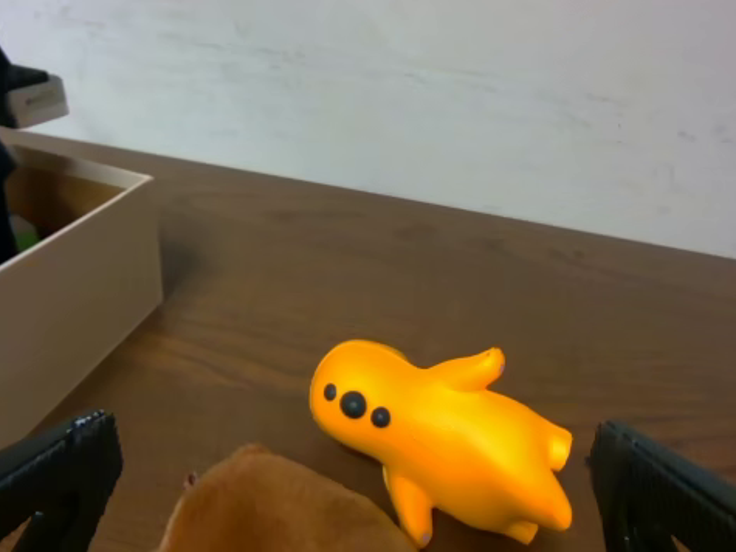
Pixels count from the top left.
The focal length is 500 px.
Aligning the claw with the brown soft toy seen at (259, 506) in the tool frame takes 36 mm to the left and 93 mm down.
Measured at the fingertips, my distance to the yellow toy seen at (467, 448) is 159 mm.
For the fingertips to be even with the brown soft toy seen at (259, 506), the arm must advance 67 mm.
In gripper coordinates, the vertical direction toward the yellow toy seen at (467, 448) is down.
